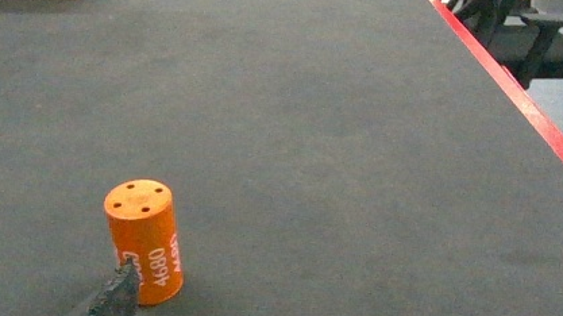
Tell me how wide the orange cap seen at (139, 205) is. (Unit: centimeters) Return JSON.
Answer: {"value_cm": 4.0}
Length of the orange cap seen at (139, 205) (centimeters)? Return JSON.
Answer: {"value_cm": 8.8}
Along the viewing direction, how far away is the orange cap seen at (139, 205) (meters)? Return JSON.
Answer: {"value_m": 0.356}
